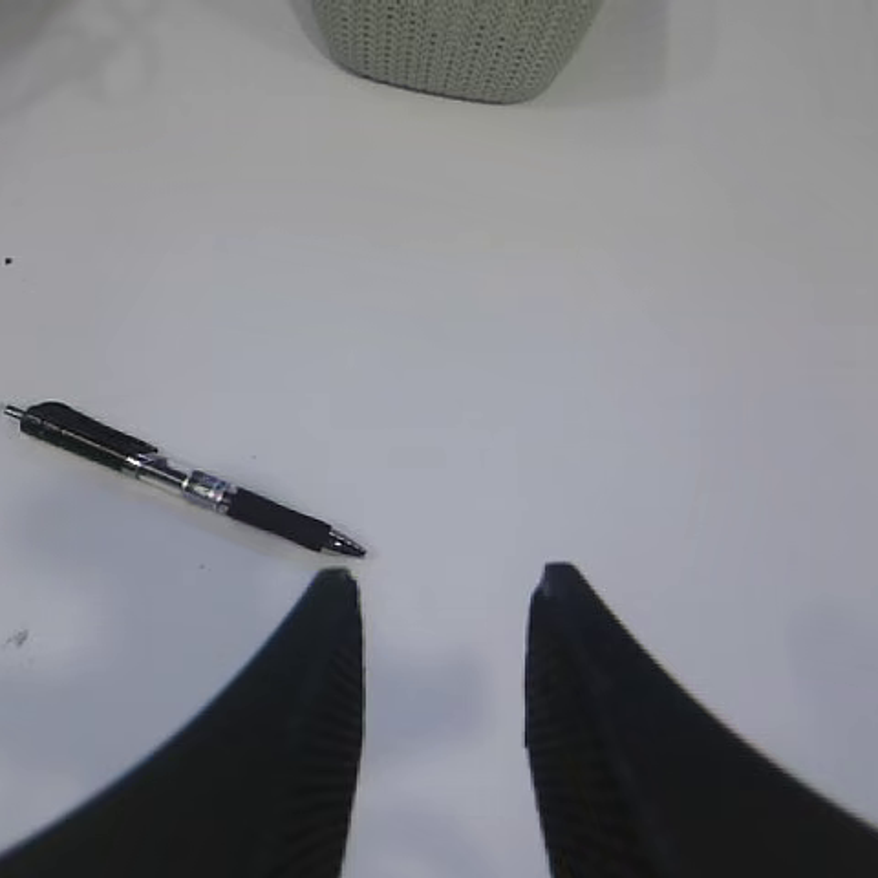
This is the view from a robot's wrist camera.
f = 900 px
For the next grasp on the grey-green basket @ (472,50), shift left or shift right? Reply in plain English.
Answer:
To grasp the grey-green basket, the jaws have to slide right.
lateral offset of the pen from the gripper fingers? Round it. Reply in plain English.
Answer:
Seen from the wrist camera, the pen is offset from the fingertips by 14 cm to the left.
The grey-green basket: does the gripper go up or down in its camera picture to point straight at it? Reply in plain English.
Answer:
Per the wrist feed, pointing the jaws at the grey-green basket needs a move up.
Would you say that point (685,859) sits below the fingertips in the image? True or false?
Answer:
True.
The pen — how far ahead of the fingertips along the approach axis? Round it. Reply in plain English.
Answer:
The fingertips would draw level with the pen after a forward move of 21 cm.
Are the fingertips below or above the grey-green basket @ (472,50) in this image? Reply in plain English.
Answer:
In the image, the fingertips are below the grey-green basket @ (472,50).
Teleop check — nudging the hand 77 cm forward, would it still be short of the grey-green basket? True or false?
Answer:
False
